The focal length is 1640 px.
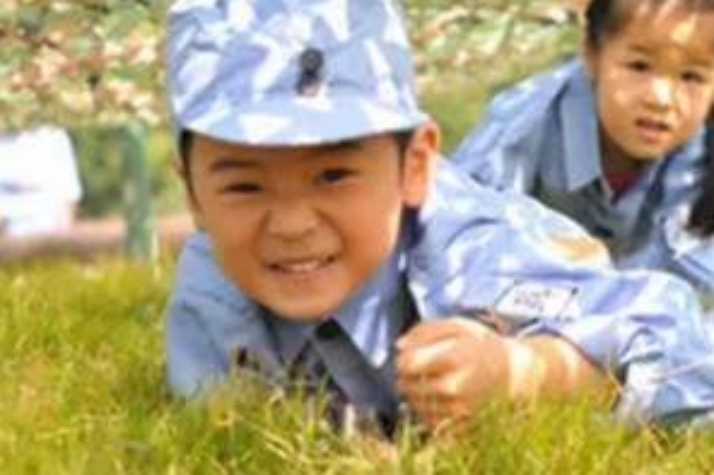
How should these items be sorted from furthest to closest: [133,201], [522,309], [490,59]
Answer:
[133,201], [490,59], [522,309]

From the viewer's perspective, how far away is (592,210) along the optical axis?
4.12 metres

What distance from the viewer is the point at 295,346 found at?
109 inches

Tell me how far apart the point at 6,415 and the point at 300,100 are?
63 cm

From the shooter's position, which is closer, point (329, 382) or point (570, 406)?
point (570, 406)

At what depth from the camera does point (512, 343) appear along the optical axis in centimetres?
247

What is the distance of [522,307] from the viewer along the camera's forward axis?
8.52ft

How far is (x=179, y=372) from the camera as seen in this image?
271 centimetres

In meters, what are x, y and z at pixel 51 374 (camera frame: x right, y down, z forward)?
(-0.55, 0.25, 2.95)

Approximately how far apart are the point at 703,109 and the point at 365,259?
5.24 ft

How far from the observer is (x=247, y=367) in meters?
2.64

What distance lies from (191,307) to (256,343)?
5.2 inches

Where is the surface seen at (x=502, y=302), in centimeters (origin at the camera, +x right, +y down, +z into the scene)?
(23, 10, 260)

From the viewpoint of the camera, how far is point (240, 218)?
242 centimetres

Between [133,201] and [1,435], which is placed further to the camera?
[133,201]

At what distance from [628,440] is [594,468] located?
0.90 ft

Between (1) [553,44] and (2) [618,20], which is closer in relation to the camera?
(2) [618,20]

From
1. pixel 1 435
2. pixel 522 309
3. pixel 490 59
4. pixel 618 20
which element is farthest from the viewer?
pixel 490 59

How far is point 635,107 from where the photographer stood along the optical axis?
3.76 meters

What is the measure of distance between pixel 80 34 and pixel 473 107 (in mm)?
18557

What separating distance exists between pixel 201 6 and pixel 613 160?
184cm

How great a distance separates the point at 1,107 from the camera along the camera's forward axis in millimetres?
6910

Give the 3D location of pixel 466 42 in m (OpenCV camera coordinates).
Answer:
(0.36, -0.65, 5.48)
